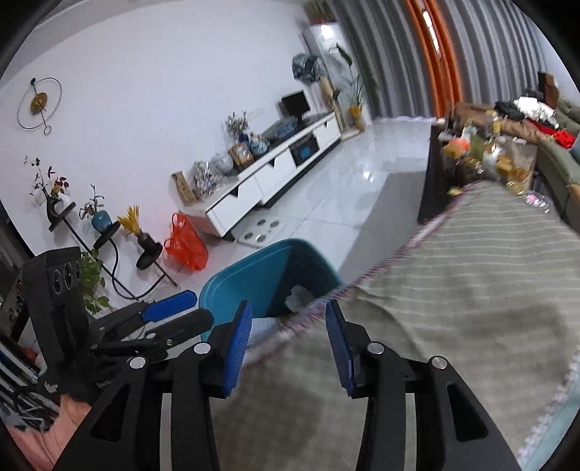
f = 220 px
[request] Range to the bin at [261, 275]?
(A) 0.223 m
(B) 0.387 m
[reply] B
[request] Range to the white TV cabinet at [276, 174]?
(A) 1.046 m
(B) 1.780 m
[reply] B
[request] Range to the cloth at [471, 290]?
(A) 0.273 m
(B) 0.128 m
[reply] B
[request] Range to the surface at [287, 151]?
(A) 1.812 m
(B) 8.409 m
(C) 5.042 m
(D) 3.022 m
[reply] A
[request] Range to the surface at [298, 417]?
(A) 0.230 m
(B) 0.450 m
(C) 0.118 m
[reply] C
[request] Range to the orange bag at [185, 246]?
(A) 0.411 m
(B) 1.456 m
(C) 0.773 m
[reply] B
